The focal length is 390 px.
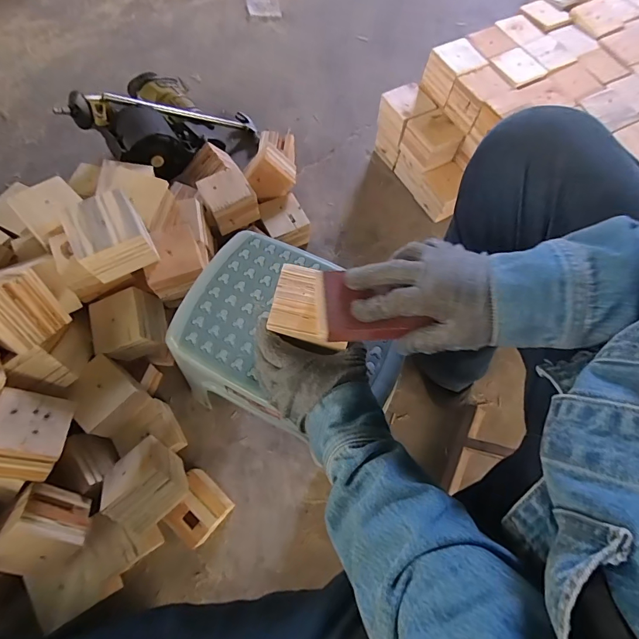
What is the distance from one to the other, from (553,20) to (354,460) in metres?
1.125

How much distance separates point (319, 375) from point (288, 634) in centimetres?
24.1

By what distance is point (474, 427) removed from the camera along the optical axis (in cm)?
76.8

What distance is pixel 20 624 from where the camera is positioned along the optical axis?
2.341 ft

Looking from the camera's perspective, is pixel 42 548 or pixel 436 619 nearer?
pixel 436 619

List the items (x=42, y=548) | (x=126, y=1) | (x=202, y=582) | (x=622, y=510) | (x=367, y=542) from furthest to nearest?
1. (x=126, y=1)
2. (x=202, y=582)
3. (x=42, y=548)
4. (x=367, y=542)
5. (x=622, y=510)

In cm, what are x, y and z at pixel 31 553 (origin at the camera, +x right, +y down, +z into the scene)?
(-42.1, 34.2, 57.8)

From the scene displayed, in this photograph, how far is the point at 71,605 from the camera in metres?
0.631

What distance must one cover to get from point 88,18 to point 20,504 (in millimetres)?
1431

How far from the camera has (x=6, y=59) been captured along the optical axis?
118.7 centimetres

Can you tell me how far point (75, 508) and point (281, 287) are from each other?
511 millimetres

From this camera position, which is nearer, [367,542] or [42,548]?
[367,542]

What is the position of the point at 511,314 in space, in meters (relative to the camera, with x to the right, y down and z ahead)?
(0.171, -0.004, 0.350)

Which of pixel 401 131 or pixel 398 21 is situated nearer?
pixel 401 131

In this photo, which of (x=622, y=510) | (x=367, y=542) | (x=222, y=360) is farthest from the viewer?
(x=222, y=360)

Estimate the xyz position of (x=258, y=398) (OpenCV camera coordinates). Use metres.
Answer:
(-0.078, 0.101, 0.508)

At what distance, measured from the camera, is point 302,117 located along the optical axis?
1120 millimetres

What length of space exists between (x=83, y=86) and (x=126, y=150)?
1.746ft

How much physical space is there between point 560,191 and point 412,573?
400 millimetres

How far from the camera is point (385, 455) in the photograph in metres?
0.363

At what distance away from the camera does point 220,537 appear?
0.723 m

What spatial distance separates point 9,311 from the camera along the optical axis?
1.781 ft

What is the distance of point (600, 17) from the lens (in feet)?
3.066
